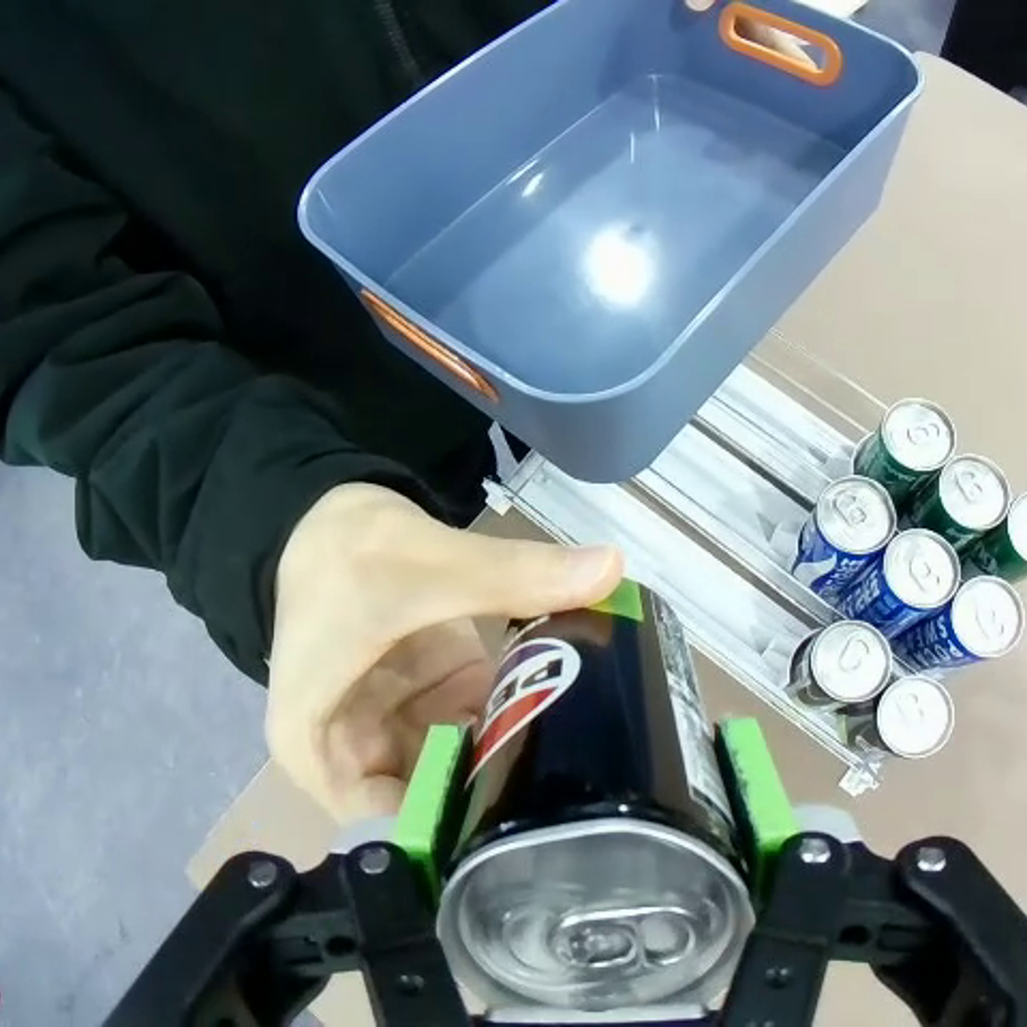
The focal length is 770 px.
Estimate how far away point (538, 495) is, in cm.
63.0
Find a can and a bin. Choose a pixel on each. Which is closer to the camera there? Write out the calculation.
Can: at (598, 876), depth ≈ 10.2 cm
Bin: at (583, 223), depth ≈ 40.7 cm
Comparison: 10.2 < 40.7
Closer to the camera: can
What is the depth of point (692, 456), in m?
0.63
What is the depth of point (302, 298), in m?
0.47
